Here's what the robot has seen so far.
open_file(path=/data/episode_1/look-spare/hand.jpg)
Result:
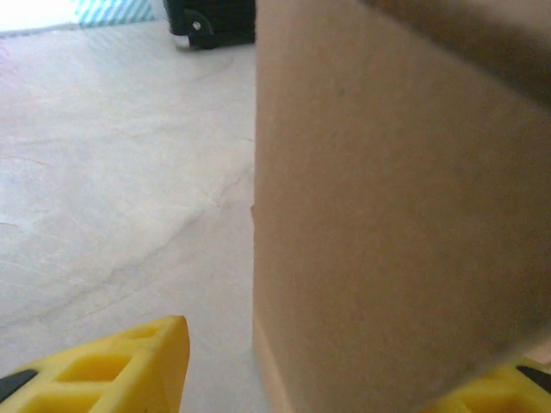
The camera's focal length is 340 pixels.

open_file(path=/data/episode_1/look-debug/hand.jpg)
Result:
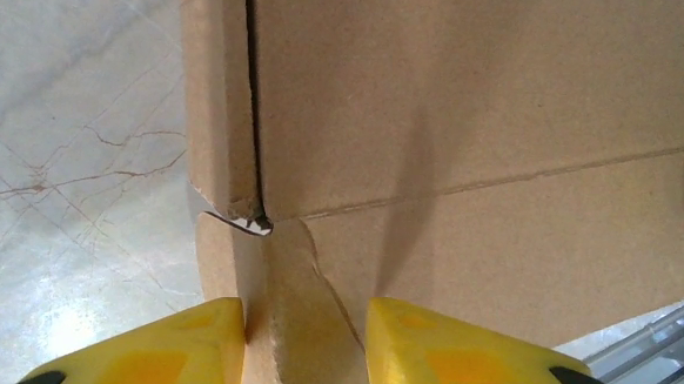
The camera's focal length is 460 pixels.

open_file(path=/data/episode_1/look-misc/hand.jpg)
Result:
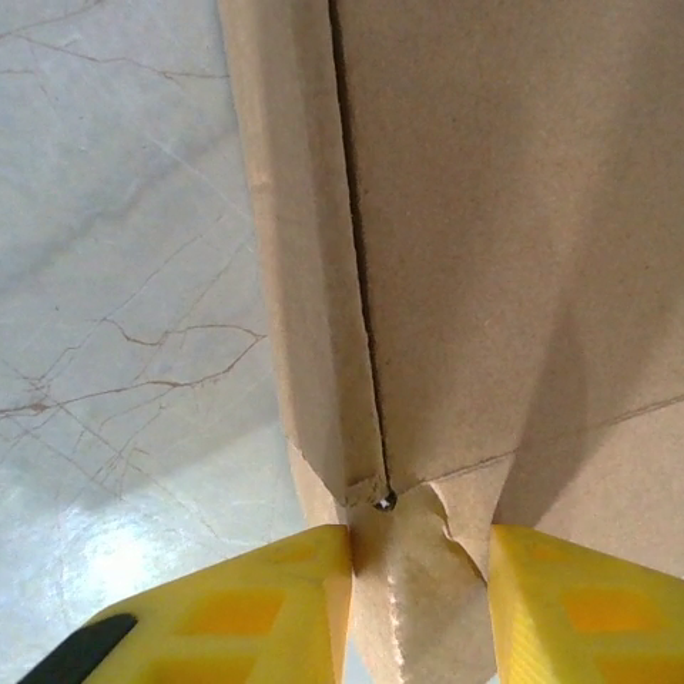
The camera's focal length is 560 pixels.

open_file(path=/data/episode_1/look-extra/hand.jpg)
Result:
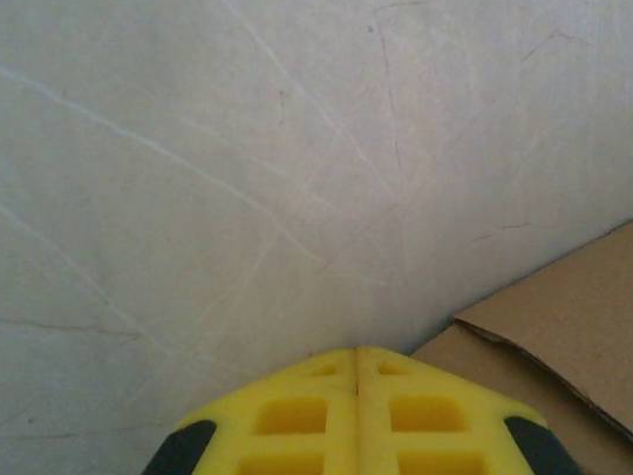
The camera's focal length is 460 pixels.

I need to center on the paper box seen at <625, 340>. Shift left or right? Right.
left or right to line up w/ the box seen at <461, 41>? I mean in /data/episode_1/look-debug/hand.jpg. Right.
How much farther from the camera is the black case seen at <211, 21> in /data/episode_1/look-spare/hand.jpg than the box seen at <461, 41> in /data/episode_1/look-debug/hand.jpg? 23.1cm.
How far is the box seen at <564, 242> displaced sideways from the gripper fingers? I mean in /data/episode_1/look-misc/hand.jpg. Right by 2.2cm.
